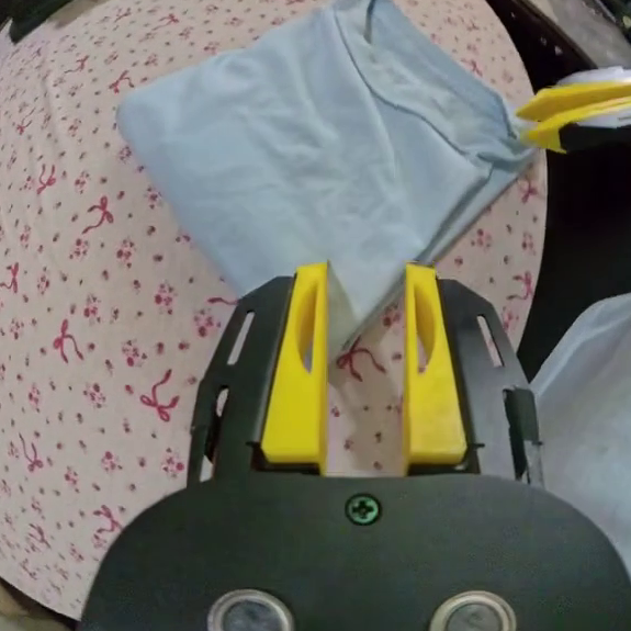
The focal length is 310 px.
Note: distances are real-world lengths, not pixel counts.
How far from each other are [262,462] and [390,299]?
13.0cm

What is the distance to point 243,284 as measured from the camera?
17.8 centimetres

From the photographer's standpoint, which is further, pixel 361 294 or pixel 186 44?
pixel 186 44

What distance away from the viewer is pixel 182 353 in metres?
0.187

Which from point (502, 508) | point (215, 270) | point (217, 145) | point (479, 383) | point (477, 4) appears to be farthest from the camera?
point (477, 4)

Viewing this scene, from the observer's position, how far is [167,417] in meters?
0.184

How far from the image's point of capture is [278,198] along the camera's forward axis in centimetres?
17.6

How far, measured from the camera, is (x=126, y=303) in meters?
0.189

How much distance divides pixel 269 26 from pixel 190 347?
0.933 feet

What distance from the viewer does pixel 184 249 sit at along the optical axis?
192 mm

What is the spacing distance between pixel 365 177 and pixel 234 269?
97mm

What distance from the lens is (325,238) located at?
179mm

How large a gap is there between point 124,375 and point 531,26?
60.2 centimetres

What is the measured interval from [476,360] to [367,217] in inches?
4.76

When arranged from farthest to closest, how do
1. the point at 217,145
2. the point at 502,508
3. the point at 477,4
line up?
1. the point at 477,4
2. the point at 217,145
3. the point at 502,508

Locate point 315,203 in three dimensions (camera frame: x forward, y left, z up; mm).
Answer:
(179, 1, 67)

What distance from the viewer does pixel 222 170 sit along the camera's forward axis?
165mm

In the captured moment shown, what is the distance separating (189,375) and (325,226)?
0.124 m

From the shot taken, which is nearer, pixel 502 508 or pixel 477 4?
pixel 502 508

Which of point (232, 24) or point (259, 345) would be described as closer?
point (259, 345)

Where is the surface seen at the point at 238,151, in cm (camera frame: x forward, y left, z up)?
(16.7, 4.9, 9.6)

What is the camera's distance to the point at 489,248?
0.196m

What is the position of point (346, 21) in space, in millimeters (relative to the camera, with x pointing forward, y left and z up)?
(173, -15, 230)
